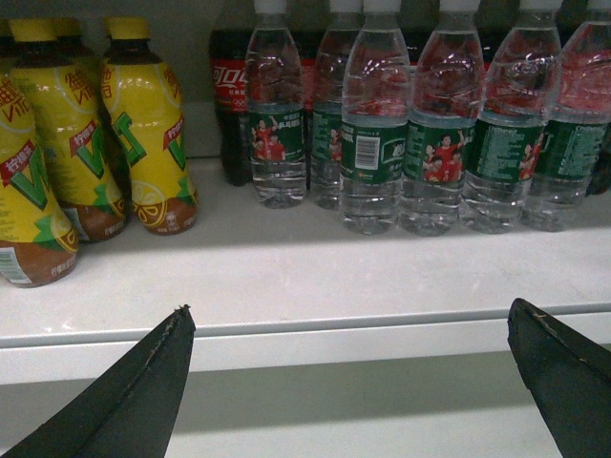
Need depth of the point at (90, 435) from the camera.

~60 mm

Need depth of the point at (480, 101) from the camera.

~339 mm

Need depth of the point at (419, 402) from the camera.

~515 mm

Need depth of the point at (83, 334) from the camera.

~286 mm

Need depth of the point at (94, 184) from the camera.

~365 mm

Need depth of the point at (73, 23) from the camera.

~389 mm

